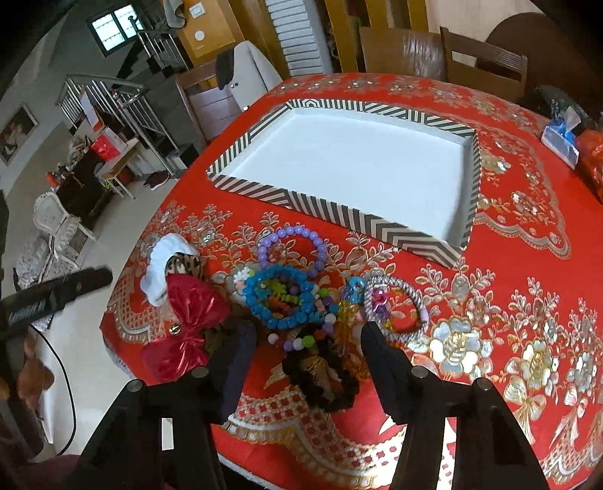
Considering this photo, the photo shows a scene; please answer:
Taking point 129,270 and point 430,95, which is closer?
point 129,270

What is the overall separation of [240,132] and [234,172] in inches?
6.12

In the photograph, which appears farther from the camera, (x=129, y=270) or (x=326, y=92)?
(x=326, y=92)

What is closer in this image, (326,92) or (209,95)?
(326,92)

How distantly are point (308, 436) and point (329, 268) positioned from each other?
0.498 feet

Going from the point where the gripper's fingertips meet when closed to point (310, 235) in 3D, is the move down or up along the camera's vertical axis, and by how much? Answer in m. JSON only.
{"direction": "up", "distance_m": 0.069}

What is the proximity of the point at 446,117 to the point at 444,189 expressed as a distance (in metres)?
0.224

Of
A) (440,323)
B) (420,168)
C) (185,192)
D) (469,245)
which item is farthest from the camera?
(185,192)

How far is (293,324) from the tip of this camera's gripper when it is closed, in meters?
0.061

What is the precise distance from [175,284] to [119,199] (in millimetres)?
3146

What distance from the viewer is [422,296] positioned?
0.603 ft

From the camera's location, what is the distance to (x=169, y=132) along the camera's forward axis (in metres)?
1.705

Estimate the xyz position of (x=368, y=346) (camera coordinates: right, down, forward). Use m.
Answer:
(0.034, 0.041, 0.113)

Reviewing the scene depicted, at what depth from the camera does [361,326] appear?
0.185m

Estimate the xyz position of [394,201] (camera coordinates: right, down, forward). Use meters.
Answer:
(0.098, -0.072, 0.233)

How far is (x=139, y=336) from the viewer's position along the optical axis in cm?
23.3

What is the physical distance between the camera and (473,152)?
0.701 feet

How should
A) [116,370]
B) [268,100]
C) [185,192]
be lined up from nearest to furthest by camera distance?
1. [185,192]
2. [268,100]
3. [116,370]

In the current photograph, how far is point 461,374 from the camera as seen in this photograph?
0.143m

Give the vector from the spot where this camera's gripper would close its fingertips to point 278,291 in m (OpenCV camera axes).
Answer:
(-0.024, -0.016, 0.073)

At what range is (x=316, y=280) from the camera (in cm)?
21.4

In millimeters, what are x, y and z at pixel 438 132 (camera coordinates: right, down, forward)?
(202, -204, 263)

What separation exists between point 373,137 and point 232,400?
0.352 meters

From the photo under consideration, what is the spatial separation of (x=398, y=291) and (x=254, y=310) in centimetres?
12.7

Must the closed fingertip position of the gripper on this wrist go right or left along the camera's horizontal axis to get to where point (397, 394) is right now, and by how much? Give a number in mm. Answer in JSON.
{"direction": "right", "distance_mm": 34}

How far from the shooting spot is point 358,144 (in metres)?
0.292

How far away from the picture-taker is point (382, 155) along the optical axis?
10.67 inches
